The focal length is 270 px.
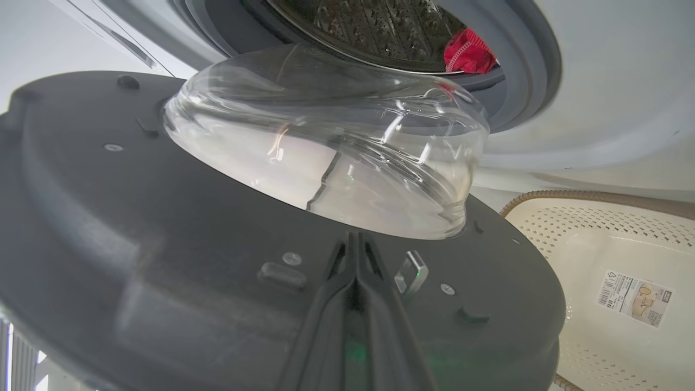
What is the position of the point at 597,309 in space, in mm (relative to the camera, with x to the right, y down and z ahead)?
(393, 145, 399)

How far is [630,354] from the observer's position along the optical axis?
0.37 m

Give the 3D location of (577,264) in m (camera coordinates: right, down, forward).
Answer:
(0.358, 0.074, 0.400)

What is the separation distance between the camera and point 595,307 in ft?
1.31

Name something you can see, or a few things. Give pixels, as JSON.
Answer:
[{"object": "washing machine", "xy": [597, 108]}]

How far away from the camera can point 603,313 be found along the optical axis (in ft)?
1.31

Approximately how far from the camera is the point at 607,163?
0.25m

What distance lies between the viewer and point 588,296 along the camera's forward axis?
40.1 centimetres

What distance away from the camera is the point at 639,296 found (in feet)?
1.26

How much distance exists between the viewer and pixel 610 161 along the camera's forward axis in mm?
250

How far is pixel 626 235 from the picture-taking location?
35.5cm
